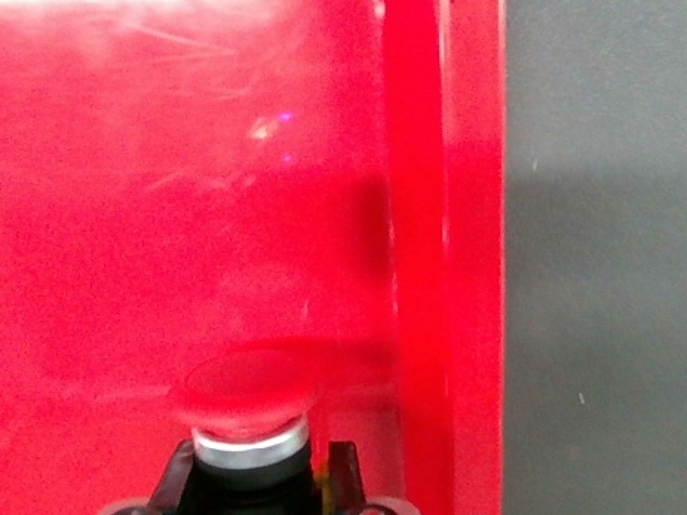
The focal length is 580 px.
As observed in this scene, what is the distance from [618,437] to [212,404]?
137mm

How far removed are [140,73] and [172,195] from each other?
0.034 metres

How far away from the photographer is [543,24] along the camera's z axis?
158 millimetres

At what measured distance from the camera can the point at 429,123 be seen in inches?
5.89

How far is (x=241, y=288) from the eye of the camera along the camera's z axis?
0.171m

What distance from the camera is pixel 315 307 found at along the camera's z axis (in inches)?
6.87

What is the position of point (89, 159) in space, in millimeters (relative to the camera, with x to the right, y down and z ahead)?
(-71, -28, 158)

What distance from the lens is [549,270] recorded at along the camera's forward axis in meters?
0.176

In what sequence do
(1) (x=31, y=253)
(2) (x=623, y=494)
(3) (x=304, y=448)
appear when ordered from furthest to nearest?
1. (2) (x=623, y=494)
2. (1) (x=31, y=253)
3. (3) (x=304, y=448)

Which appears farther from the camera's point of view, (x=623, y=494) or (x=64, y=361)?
(x=623, y=494)

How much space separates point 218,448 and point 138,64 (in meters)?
0.102

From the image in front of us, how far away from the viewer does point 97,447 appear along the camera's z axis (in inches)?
7.17

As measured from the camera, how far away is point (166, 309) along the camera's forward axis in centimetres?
17.1

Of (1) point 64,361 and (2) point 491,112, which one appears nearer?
(2) point 491,112

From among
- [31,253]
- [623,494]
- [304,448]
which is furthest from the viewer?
[623,494]

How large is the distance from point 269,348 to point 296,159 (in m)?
0.058

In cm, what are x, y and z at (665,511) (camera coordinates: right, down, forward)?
(11.2, 8.8, 20.3)

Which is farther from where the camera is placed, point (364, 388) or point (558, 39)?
point (364, 388)

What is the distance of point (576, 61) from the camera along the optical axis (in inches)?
6.33

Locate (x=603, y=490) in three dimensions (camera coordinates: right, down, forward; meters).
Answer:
(0.089, 0.080, 0.199)

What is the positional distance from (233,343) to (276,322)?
0.59 inches

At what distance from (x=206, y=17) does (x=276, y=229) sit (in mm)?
60

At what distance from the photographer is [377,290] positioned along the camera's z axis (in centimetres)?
17.5
